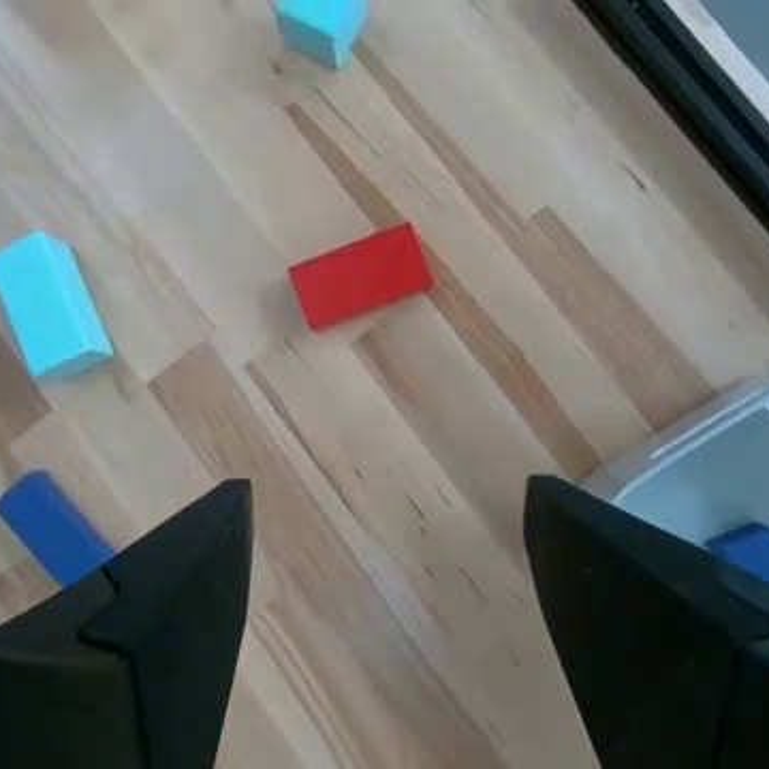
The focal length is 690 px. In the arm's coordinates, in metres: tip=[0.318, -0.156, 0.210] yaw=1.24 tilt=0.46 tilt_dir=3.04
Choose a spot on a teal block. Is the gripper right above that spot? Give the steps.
Teal block: pixel (315, 35)
Going straight down, the gripper lands at: (406, 468)
Offset right in the image: about -0.042 m
Offset up in the image: about 0.198 m
Image right, in the arm's axes = (cos(yaw), sin(yaw)) = (cos(1.24), sin(1.24)) = (0.325, 0.946)
Image up, in the arm's axes = (-sin(yaw), cos(yaw)) = (-0.946, 0.325)
Move = offset right * image right + offset up * image up = -0.042 * (0.325, 0.946) + 0.198 * (-0.946, 0.325) = (-0.201, 0.025) m
New position = tip + move = (0.318, -0.156) + (-0.201, 0.025) = (0.117, -0.131) m
Distance to move = sqrt((-0.201)^2 + 0.025^2) = 0.203 m
Lined up (within 0.02 m)? 0.203 >= 0.02, so no
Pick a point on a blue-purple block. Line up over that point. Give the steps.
Blue-purple block: pixel (748, 545)
Going straight down, the gripper lands at: (406, 468)
Offset right in the image: about 0.148 m
Offset up in the image: about -0.032 m
Image right, in the arm's axes = (cos(yaw), sin(yaw)) = (cos(1.24), sin(1.24)) = (0.325, 0.946)
Image up, in the arm's axes = (-sin(yaw), cos(yaw)) = (-0.946, 0.325)
Move = offset right * image right + offset up * image up = 0.148 * (0.325, 0.946) + (-0.032) * (-0.946, 0.325) = (0.078, 0.130) m
New position = tip + move = (0.318, -0.156) + (0.078, 0.130) = (0.396, -0.026) m
Distance to move = sqrt(0.078^2 + 0.130^2) = 0.152 m
Lined up already (within 0.02 m)? 0.152 >= 0.02, so no
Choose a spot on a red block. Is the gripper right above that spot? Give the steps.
Red block: pixel (364, 276)
Going straight down, the gripper lands at: (406, 468)
Offset right in the image: about -0.020 m
Offset up in the image: about 0.088 m
Image right, in the arm's axes = (cos(yaw), sin(yaw)) = (cos(1.24), sin(1.24)) = (0.325, 0.946)
Image up, in the arm's axes = (-sin(yaw), cos(yaw)) = (-0.946, 0.325)
Move = offset right * image right + offset up * image up = -0.020 * (0.325, 0.946) + 0.088 * (-0.946, 0.325) = (-0.090, 0.010) m
New position = tip + move = (0.318, -0.156) + (-0.090, 0.010) = (0.228, -0.146) m
Distance to move = sqrt((-0.090)^2 + 0.010^2) = 0.091 m
Lined up (within 0.02 m)? 0.091 >= 0.02, so no
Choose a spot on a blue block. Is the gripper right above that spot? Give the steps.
Blue block: pixel (35, 274)
Going straight down, the gripper lands at: (406, 468)
Offset right in the image: about -0.167 m
Offset up in the image: about 0.087 m
Image right, in the arm's axes = (cos(yaw), sin(yaw)) = (cos(1.24), sin(1.24)) = (0.325, 0.946)
Image up, in the arm's axes = (-sin(yaw), cos(yaw)) = (-0.946, 0.325)
Move = offset right * image right + offset up * image up = -0.167 * (0.325, 0.946) + 0.087 * (-0.946, 0.325) = (-0.137, -0.130) m
New position = tip + move = (0.318, -0.156) + (-0.137, -0.130) = (0.181, -0.286) m
Distance to move = sqrt((-0.137)^2 + (-0.130)^2) = 0.189 m
Lined up (within 0.02 m)? 0.189 >= 0.02, so no
